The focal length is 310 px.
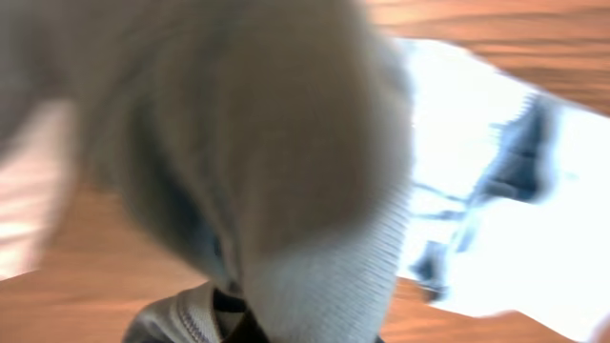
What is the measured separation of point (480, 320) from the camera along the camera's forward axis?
0.292 m

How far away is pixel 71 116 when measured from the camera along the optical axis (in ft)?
0.613

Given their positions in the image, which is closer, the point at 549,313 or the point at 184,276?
the point at 184,276

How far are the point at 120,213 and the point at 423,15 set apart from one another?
0.801 ft

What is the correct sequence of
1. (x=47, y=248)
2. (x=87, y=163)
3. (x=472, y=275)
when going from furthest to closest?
1. (x=472, y=275)
2. (x=47, y=248)
3. (x=87, y=163)

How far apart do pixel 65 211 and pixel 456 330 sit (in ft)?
1.147

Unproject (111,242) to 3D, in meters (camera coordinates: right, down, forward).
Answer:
(-0.149, 0.054, 0.235)

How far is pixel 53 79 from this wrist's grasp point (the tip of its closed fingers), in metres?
0.189

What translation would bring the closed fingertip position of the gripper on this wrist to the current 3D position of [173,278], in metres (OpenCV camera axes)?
(-0.107, 0.053, 0.156)

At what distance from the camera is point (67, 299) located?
254mm

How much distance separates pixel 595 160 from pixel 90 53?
0.351 m

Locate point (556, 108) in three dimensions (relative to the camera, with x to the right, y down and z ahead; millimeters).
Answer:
(175, -45, 214)

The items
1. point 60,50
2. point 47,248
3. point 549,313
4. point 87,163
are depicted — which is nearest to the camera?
point 60,50

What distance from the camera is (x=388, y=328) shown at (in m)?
0.290

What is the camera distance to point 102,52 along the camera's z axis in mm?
177

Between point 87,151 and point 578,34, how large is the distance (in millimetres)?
320

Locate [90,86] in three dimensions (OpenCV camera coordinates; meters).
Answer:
(-0.129, -0.051, 0.182)

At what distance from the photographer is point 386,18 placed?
18.4cm

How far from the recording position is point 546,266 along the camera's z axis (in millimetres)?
271

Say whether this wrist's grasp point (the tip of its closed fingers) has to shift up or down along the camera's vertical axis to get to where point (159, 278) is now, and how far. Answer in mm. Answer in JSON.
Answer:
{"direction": "down", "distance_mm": 53}

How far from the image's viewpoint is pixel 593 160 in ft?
0.757

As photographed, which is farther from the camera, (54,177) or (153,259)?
(153,259)

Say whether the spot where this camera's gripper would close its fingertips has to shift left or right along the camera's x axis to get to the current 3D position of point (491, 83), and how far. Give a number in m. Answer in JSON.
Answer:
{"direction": "right", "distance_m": 0.125}

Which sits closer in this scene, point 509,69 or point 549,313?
point 509,69

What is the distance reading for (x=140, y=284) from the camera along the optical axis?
252 millimetres

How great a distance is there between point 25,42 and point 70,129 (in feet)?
0.164
